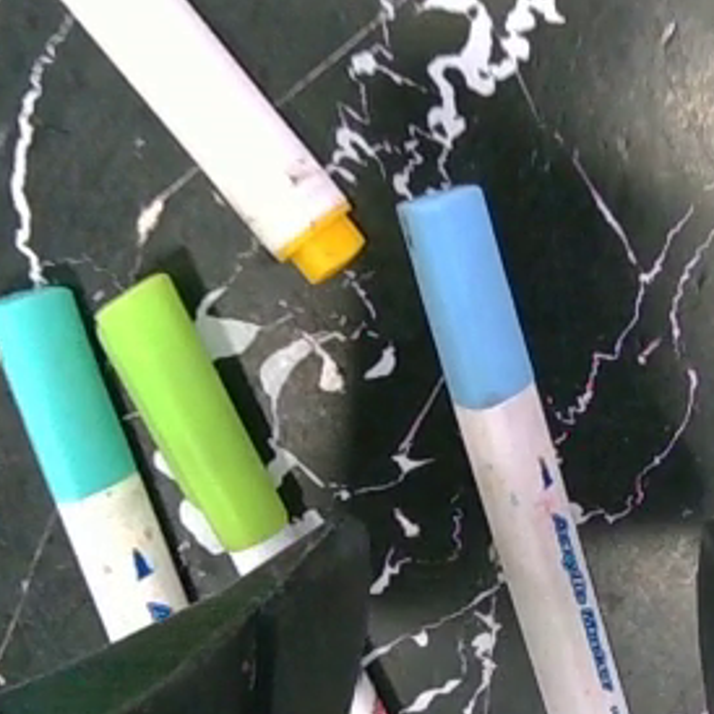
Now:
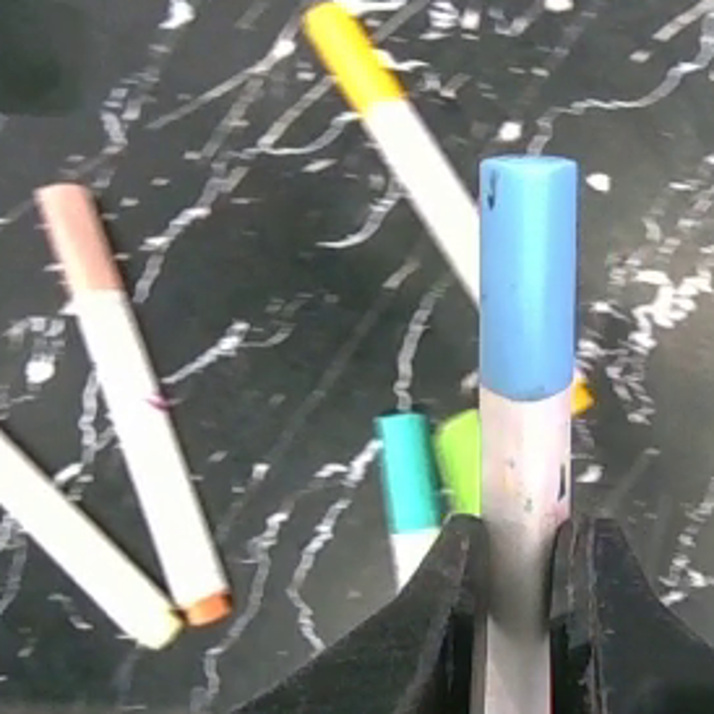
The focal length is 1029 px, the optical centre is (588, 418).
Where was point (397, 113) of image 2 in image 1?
out of view
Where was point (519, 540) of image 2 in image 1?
moved
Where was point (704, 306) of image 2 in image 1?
[551, 48]
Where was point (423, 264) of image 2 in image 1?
[7, 0]
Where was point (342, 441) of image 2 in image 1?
out of view
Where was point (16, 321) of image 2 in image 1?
out of view
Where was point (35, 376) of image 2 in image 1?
out of view
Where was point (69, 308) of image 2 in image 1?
out of view
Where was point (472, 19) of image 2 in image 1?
out of view
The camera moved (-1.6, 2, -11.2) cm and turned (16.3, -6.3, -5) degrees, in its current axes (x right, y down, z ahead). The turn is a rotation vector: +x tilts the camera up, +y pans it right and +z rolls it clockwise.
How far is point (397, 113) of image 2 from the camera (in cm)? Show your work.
In image 1: out of view, so can't triangulate
Depth by eye ≈ 26.0 cm
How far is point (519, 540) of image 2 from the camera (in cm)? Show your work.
In image 1: it moved, so can't triangulate
Depth by eye ≈ 13.9 cm
